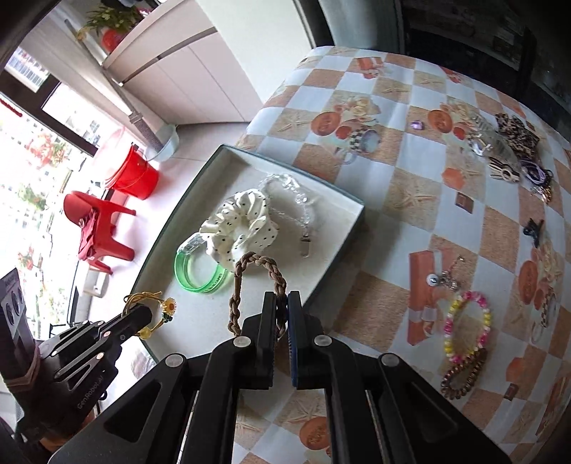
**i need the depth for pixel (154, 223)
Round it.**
1.22 m

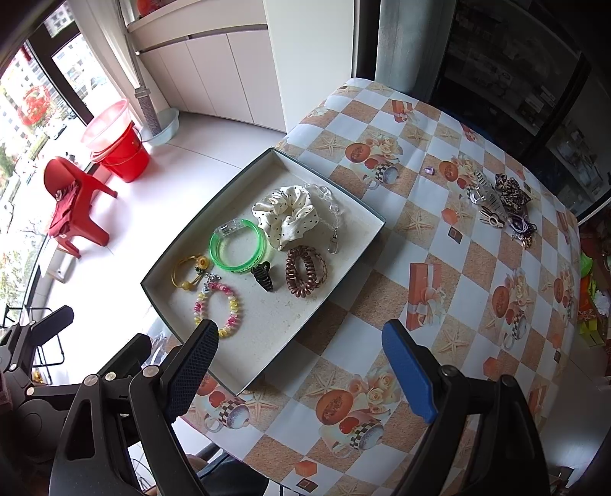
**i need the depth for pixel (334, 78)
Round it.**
0.51 m

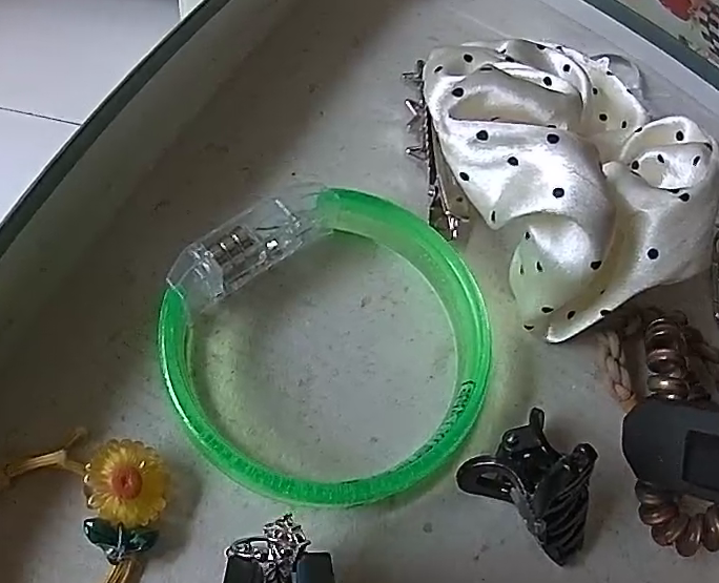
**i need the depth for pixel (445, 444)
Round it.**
0.14 m

